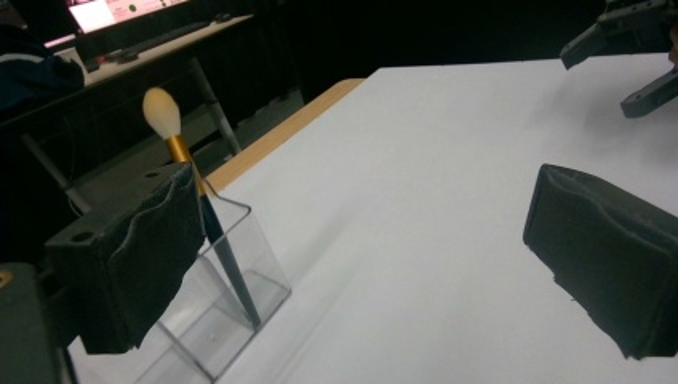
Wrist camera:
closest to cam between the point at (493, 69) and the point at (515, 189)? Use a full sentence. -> The nearer to the camera, of the point at (493, 69) and the point at (515, 189), is the point at (515, 189).
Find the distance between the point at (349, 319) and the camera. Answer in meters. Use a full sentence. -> From the lens, the point at (349, 319) is about 0.244 metres away.
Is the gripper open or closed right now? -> It's open.
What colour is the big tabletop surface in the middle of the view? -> The tabletop surface is white.
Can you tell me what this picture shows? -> A robot's dark gripper jaws are spread above a white surface, with a soft-tipped brush standing in a clear plastic holder on the left and a desk with a screen in the background.
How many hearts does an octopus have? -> An octopus has three hearts.
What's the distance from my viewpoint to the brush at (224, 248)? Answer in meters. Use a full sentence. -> The brush at (224, 248) appears at a camera distance of 0.216 metres.
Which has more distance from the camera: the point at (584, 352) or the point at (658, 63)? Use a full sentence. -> Measured from the camera, the farther of the point at (658, 63) and the point at (584, 352) is the point at (658, 63).
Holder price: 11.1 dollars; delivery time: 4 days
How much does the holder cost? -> The holder costs 11.1 dollars.
